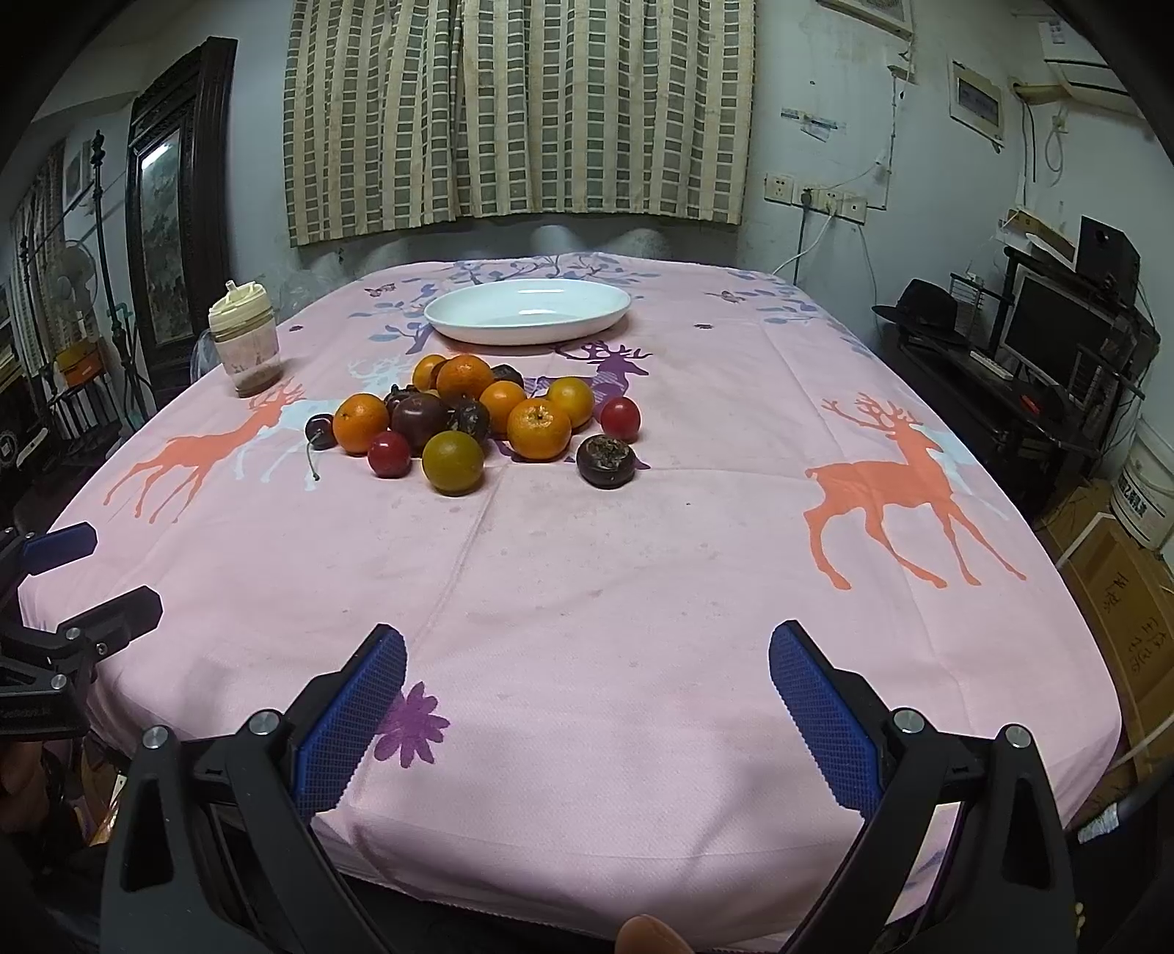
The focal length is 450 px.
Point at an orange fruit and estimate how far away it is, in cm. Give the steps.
Position in the image: (536, 428)
Opposite edges: (507, 429), (571, 429)
Size in the image = 571 - 507 = 64 px
Actual size ~ 4.1 cm
Depth = focal length * actual size / size in the image = 450 * 4.1 / 64 = 28.8 cm
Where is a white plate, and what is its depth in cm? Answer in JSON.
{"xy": [519, 310], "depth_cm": 56.4}
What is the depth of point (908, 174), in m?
0.850
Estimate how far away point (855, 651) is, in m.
0.174
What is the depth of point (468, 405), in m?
0.291
